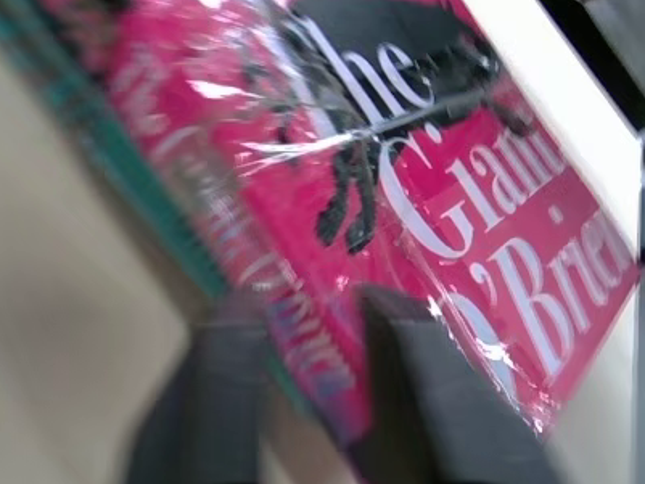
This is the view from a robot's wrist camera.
Q1. Where along the depth axis is the spot at pixel (135, 251), counting from the camera? (in centimeters)
A1. 16.4

Q2. Which has the lower depth value, the spot at pixel (454, 98) or the spot at pixel (190, 182)?
A2. spot at pixel (190, 182)

Q3. Camera-to-spot at pixel (15, 163) range? (in centimeters)
A3. 15.3

Q4. I need to know which is nearer the camera, the spot at pixel (84, 341) or the spot at pixel (148, 237).
A4. spot at pixel (84, 341)

Q5. What's the distance from my viewpoint to the spot at pixel (235, 49)? (in centimeters)
A5. 15.0

Q6. Give an estimate of the distance between the spot at pixel (190, 182) and the spot at pixel (235, 49). (in centimeters)
A6. 3.4

